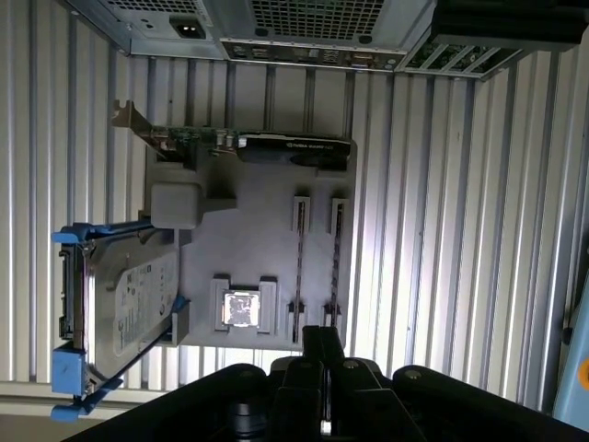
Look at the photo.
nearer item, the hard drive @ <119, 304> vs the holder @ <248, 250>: hard drive
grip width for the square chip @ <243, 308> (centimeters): 3.5
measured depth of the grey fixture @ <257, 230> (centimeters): 35.8
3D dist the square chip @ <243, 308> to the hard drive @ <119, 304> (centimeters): 12.9
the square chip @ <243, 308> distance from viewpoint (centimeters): 35.5
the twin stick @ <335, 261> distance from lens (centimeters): 36.1
